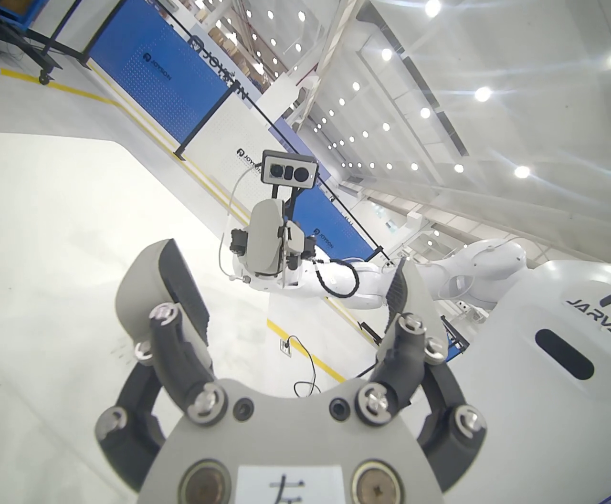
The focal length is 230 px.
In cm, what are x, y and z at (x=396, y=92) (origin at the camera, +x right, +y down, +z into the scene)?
(197.4, -316.7, 439.7)

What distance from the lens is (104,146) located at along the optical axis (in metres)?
0.506

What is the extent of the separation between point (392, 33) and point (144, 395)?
5.372m

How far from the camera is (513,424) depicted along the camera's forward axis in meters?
0.241

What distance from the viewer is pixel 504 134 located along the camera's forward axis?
344.8cm

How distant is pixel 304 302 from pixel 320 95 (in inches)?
226.26

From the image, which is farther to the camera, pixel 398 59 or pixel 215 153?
pixel 398 59

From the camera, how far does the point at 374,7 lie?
3.361 metres

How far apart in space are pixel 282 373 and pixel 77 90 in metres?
3.105

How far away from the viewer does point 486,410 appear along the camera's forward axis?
272mm

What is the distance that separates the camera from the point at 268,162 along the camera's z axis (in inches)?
10.26

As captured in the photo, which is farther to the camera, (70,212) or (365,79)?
(365,79)

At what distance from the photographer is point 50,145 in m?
0.369

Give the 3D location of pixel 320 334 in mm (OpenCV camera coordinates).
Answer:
(255, 923, 2538)

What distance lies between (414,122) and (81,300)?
5.801 metres

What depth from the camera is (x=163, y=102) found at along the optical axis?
2.597 m

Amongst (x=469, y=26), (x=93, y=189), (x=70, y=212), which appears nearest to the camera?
(x=70, y=212)

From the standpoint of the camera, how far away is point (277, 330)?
1.921 metres

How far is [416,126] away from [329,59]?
2.344 meters

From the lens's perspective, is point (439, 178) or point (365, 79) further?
point (439, 178)

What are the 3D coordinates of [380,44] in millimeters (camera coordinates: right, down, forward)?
(1479, -3707, 3849)

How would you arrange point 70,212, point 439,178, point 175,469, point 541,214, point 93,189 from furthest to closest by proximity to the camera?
point 439,178 → point 541,214 → point 93,189 → point 70,212 → point 175,469

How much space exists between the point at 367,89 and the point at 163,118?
14.039 ft
